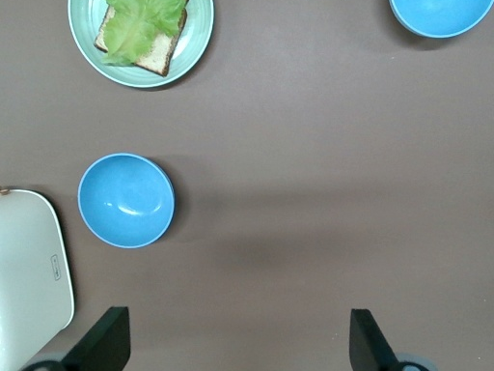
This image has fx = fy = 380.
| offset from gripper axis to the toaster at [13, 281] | left 0.30 m, down 0.09 m |
